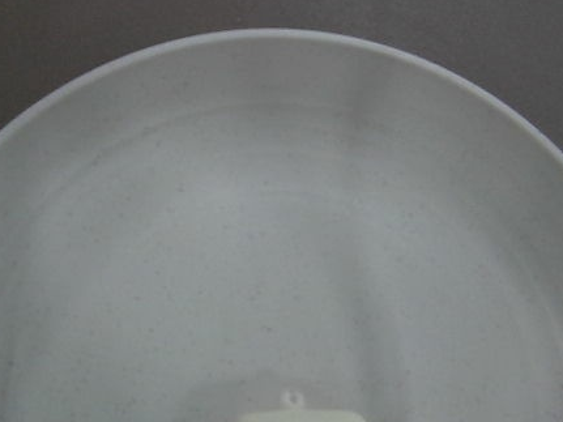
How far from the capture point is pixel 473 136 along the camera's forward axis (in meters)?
0.173

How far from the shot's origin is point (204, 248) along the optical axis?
0.172m

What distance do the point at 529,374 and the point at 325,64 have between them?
10.3 centimetres

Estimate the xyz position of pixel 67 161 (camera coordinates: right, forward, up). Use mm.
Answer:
(-56, 157, 13)

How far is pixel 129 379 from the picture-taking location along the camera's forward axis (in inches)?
6.34

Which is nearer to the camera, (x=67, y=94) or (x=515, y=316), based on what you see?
(x=67, y=94)

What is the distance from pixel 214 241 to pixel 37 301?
50 mm

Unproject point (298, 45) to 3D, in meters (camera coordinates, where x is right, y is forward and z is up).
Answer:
(0.005, 0.164, 0.045)

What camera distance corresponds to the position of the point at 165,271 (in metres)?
0.169

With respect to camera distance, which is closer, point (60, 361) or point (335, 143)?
point (60, 361)

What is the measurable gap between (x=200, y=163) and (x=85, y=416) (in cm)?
7.3

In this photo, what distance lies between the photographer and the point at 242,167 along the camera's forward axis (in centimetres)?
17.6

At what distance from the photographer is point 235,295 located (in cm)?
17.1

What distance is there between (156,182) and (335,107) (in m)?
0.055

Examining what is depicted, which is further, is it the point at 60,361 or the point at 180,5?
the point at 180,5

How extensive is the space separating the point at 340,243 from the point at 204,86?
5.9 cm

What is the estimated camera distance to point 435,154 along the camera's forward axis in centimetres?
17.8

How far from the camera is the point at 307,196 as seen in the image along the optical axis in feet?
0.588

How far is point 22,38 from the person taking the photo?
18.2cm

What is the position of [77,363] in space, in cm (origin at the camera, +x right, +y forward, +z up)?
(-5.3, 15.9, -4.0)

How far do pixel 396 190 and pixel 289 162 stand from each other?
33mm
